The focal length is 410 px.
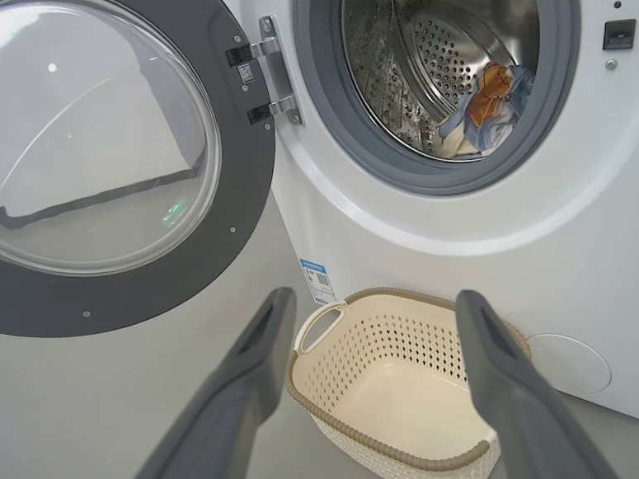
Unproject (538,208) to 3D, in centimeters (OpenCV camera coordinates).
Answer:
(22.6, -3.2, 39.6)

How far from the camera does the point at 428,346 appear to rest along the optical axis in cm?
58.8

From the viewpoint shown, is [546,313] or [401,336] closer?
[546,313]

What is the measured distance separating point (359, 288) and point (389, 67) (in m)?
0.352

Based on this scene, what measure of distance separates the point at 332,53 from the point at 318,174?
16.3 centimetres

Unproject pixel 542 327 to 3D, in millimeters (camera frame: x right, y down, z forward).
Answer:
(265, 105, 457)

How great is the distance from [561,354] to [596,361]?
0.039m

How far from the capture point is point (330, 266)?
0.691 metres

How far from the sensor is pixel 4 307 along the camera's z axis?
44.4cm

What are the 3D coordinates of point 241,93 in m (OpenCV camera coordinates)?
(-0.093, -0.176, 0.500)

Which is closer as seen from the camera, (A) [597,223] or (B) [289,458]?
(A) [597,223]

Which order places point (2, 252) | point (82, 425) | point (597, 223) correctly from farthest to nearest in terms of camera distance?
point (82, 425)
point (2, 252)
point (597, 223)

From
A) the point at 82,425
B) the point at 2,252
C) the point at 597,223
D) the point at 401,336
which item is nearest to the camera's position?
the point at 597,223

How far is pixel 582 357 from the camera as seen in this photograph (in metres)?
0.440

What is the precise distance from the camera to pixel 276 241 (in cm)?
107.7

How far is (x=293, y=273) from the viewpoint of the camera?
3.078 feet

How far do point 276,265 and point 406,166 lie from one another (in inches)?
21.23

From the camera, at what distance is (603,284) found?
1.235 ft

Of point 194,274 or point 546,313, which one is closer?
point 546,313

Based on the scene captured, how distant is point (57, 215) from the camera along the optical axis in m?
0.439

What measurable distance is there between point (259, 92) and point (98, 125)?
0.184 meters

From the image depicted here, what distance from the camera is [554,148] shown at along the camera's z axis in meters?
0.357

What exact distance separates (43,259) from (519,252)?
0.504 m
